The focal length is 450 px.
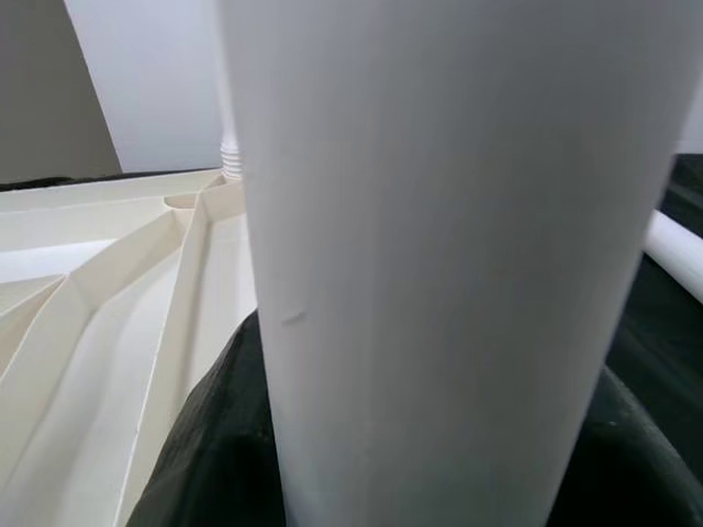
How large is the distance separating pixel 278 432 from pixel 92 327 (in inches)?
11.71

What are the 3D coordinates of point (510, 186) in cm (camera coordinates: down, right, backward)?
(-0.7, 1.6, -4.5)

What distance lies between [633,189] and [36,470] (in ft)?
0.872

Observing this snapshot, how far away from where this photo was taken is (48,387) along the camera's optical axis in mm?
253

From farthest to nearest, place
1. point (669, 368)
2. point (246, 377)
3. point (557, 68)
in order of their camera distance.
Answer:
point (669, 368), point (246, 377), point (557, 68)

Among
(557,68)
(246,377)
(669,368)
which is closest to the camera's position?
(557,68)

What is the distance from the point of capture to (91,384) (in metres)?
0.256

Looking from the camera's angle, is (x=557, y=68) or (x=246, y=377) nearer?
(x=557, y=68)

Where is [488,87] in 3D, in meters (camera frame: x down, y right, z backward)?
(-0.016, 0.013, -0.041)

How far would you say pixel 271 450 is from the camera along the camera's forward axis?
59 millimetres

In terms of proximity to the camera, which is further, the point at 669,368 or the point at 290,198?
the point at 669,368

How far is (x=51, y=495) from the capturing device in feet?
0.653

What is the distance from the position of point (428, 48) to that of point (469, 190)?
0.014 metres

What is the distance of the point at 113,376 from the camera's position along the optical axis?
26.2 cm

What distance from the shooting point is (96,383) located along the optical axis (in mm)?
257

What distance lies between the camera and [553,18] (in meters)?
0.039

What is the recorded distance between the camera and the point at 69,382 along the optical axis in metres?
0.257

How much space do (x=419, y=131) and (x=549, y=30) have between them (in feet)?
0.047

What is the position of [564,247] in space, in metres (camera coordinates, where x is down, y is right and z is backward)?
(-0.001, 0.024, -0.049)

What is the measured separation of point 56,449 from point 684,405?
32.8 cm

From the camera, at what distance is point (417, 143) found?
0.044m

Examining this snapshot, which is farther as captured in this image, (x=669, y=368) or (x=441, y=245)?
(x=669, y=368)

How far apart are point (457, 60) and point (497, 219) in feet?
0.053
